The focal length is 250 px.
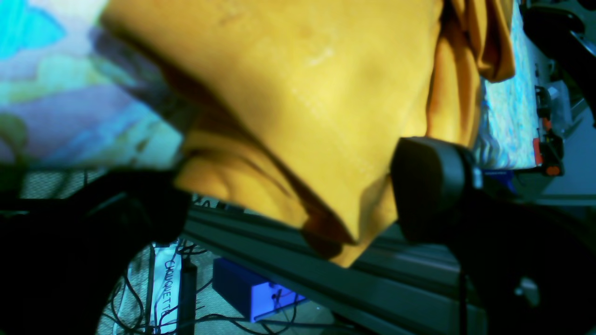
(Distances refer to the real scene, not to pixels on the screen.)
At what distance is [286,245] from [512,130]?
1.221ft

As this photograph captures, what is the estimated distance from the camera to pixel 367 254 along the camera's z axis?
0.20 metres

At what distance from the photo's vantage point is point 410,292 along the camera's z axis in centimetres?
17.1

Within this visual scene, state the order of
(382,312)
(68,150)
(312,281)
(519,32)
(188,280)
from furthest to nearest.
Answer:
(188,280), (519,32), (312,281), (382,312), (68,150)

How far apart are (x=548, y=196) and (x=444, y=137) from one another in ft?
7.45

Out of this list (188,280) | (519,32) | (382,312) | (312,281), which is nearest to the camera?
(382,312)

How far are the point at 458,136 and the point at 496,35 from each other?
0.237 ft

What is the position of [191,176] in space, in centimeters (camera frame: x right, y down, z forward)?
(-2.7, 0.2, 6.2)

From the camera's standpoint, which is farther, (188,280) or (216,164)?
(188,280)

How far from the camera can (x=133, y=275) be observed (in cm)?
65.7

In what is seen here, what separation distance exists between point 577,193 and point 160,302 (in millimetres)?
2369

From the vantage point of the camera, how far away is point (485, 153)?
0.25 meters

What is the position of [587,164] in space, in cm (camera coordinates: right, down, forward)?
(176.6, -3.3, 153.2)

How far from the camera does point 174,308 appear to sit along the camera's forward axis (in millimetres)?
679

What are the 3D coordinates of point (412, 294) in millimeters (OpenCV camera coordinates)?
(74, 84, 170)

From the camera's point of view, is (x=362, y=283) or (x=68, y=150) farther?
(x=362, y=283)

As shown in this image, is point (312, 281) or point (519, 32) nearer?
point (312, 281)

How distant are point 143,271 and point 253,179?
2.549 feet

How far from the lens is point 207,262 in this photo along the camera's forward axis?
80.2cm

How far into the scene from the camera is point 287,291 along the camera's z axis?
0.970ft

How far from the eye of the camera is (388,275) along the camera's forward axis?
0.18m

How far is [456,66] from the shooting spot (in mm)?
164

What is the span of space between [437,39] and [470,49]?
22 mm
